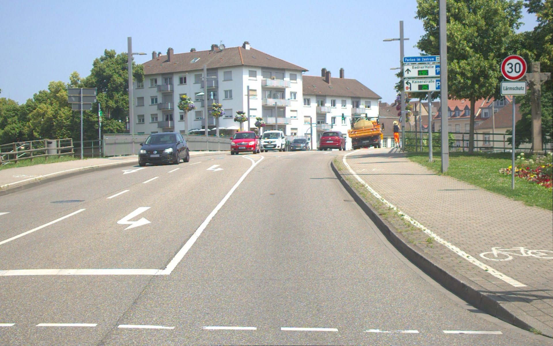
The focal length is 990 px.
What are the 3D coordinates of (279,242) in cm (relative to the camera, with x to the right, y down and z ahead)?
(8, 115, 1582)

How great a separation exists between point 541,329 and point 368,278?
12.1 ft

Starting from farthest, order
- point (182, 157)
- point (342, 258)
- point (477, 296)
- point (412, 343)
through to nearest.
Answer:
point (182, 157), point (342, 258), point (477, 296), point (412, 343)

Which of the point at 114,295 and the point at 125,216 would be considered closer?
the point at 114,295

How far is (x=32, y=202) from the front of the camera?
24990 mm

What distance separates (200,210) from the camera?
69.8 feet

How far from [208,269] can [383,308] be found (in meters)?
3.26

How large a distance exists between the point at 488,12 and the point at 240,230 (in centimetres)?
2710

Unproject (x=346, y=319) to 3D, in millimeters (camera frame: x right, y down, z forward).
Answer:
(670, 1388, 9220)

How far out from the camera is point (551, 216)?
681 inches

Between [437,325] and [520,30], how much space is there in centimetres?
3393

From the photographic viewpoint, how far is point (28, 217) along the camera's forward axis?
2082 centimetres

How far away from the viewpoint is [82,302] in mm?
10020

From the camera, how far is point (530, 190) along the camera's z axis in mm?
23057

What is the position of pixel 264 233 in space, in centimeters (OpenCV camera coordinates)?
(-17, 109, 1699)

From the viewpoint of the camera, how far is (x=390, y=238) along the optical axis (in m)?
16.8

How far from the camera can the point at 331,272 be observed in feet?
41.0

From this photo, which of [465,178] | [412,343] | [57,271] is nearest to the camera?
[412,343]

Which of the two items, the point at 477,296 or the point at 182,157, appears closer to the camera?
the point at 477,296

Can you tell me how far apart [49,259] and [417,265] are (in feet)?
16.6

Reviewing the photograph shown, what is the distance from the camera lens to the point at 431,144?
48.2 m

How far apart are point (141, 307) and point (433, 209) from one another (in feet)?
36.8

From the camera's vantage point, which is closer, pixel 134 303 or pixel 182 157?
pixel 134 303
